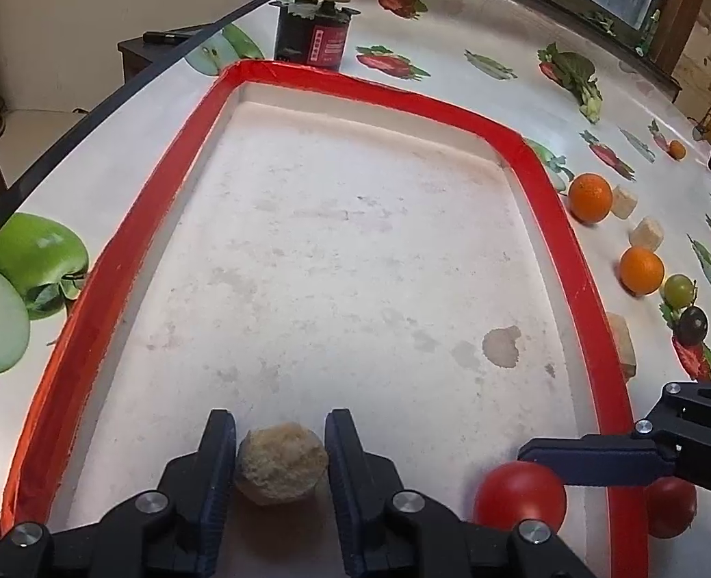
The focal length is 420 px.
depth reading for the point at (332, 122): 26.6 centimetres
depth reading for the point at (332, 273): 18.1 centimetres
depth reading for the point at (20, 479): 7.2 centimetres
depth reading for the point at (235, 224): 18.5 centimetres
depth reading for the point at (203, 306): 15.3 centimetres
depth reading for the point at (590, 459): 12.0 centimetres
